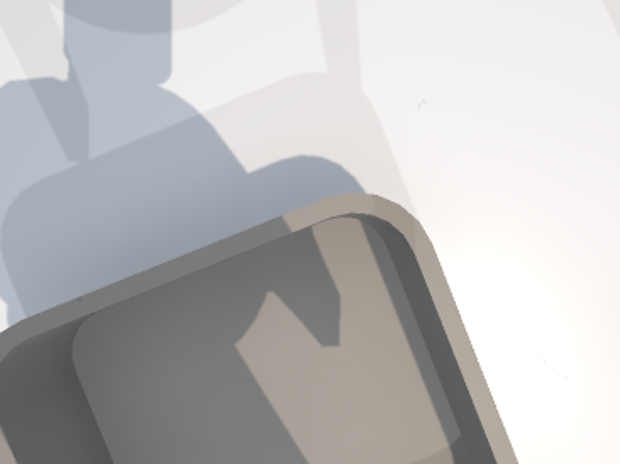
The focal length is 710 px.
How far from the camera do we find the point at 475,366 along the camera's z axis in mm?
209

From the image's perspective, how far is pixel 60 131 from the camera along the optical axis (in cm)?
28.5

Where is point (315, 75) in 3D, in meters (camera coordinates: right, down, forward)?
(0.002, -0.062, 0.285)

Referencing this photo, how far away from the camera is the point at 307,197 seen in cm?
28.5

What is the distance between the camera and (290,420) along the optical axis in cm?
28.2

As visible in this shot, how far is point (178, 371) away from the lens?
0.282 metres

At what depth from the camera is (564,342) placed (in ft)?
0.935

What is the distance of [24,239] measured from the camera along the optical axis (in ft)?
0.934

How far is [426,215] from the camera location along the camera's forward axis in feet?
0.935

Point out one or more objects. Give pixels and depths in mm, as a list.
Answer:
- bin [266, 456]: 282 mm
